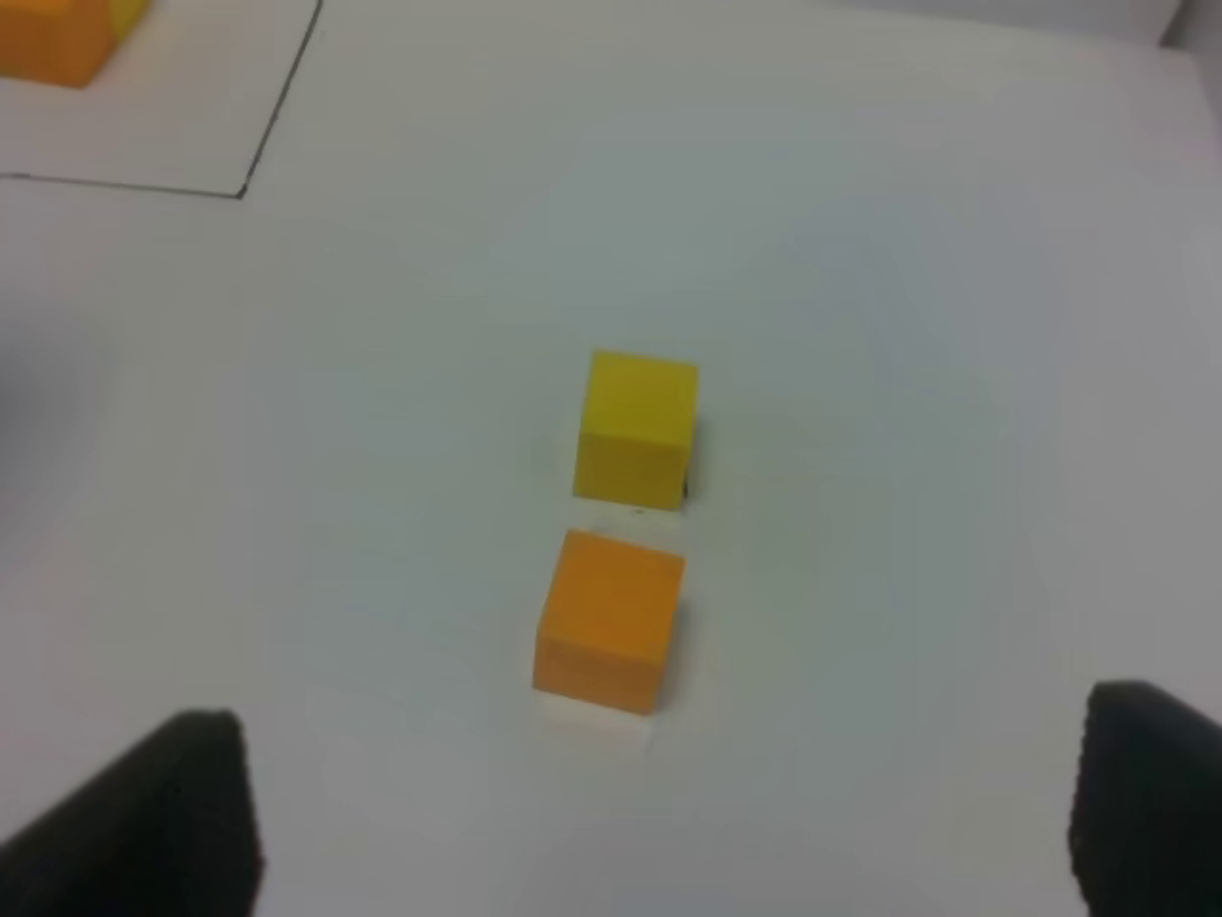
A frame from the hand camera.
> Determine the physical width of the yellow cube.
The yellow cube is roughly 0.040 m across.
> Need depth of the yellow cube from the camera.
The yellow cube is at a depth of 0.412 m.
